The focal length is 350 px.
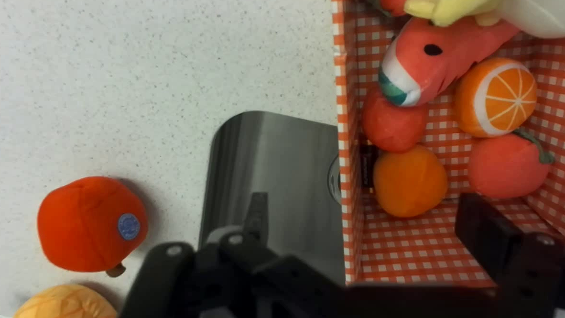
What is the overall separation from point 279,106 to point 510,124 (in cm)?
17.3

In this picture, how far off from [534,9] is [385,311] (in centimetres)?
17.5

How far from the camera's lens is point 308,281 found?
0.088 metres

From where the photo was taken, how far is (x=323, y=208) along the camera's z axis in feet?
1.101

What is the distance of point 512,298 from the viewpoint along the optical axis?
0.080 m

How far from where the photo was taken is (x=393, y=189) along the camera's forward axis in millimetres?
255

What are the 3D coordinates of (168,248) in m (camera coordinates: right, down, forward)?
(-0.035, 0.027, 0.108)

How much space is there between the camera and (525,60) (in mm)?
252

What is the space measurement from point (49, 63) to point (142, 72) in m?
0.080

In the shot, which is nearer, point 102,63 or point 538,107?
point 538,107

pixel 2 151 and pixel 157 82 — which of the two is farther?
pixel 2 151

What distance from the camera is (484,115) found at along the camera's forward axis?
227mm

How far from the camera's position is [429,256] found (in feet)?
0.795

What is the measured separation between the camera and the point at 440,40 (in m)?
0.203

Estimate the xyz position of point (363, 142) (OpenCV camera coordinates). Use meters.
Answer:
(0.067, -0.013, 0.286)

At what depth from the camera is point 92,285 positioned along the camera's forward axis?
39.5cm

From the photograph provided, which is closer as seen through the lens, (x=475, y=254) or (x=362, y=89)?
(x=475, y=254)

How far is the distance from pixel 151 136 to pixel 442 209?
26.0 cm

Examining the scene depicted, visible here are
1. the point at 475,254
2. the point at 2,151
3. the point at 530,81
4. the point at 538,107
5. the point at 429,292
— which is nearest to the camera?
the point at 429,292

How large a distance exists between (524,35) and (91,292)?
1.484 ft

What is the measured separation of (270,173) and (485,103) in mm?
183

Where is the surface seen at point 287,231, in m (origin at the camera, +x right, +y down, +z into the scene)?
(0.005, 0.072, 0.349)

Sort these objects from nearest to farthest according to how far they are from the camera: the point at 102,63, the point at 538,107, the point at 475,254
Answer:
1. the point at 475,254
2. the point at 538,107
3. the point at 102,63
